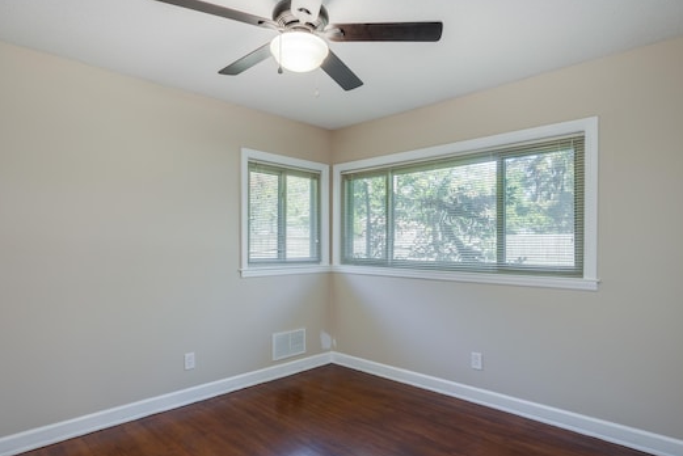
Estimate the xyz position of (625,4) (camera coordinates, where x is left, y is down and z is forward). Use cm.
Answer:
(-146, -114, 217)

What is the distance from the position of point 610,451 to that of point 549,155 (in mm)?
1994

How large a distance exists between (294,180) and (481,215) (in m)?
1.88

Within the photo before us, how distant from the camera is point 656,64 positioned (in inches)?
102

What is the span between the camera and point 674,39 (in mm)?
2531

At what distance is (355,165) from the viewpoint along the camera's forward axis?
4285 millimetres

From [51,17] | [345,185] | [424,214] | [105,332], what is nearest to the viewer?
[51,17]

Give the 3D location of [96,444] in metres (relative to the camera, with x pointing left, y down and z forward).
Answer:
(1.58, 1.40, 2.53)

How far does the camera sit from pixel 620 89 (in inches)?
107

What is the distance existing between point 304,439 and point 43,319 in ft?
6.14

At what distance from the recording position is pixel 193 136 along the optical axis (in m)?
3.35

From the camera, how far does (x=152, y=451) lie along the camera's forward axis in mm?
2461

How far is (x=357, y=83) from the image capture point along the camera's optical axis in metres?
2.43

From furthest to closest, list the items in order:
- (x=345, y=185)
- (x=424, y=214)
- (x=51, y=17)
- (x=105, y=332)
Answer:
(x=345, y=185)
(x=424, y=214)
(x=105, y=332)
(x=51, y=17)

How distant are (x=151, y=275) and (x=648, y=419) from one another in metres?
3.51

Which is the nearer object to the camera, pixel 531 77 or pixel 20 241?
pixel 20 241

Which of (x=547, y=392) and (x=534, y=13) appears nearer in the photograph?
(x=534, y=13)

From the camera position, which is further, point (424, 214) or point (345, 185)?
point (345, 185)

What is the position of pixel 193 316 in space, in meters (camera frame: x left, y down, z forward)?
(1.22, 0.73, 3.29)

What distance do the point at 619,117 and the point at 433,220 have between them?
1542mm

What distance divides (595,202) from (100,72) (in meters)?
3.51

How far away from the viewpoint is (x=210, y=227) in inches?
135

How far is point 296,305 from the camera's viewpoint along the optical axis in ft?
13.5
